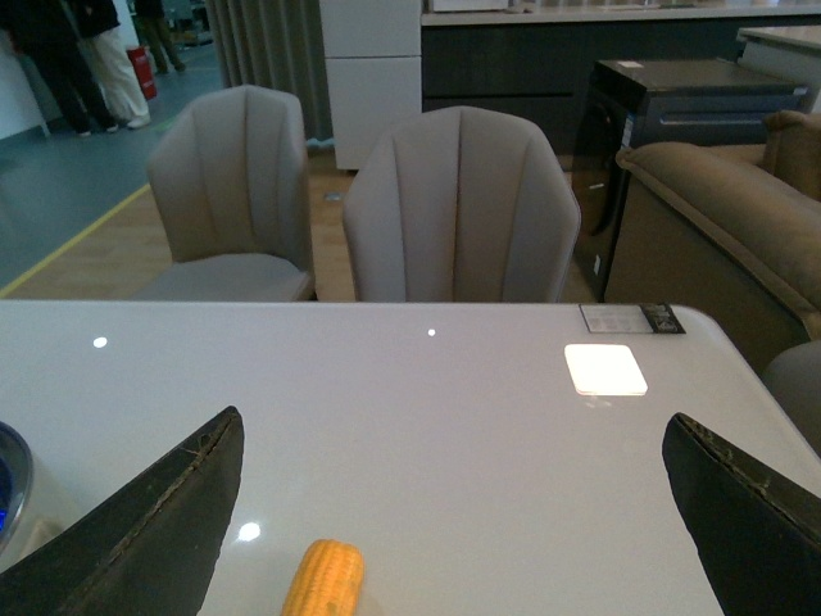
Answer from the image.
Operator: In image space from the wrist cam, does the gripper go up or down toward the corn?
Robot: down
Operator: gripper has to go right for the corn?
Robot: no
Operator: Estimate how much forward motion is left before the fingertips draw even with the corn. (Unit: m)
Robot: 0.143 metres
